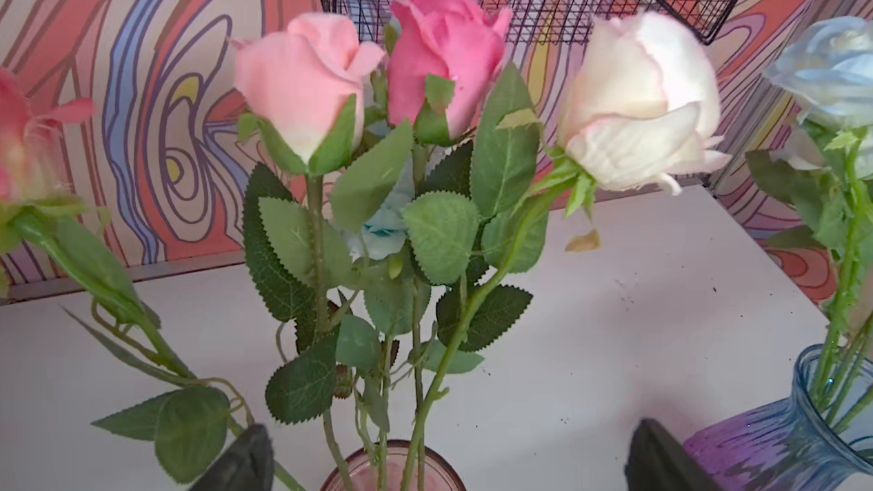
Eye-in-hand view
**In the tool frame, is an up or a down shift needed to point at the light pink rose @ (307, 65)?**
The gripper should go up.

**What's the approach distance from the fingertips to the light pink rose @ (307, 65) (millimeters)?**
About 96 mm.

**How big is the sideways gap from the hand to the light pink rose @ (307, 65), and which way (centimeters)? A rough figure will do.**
Something like 5 cm to the left.

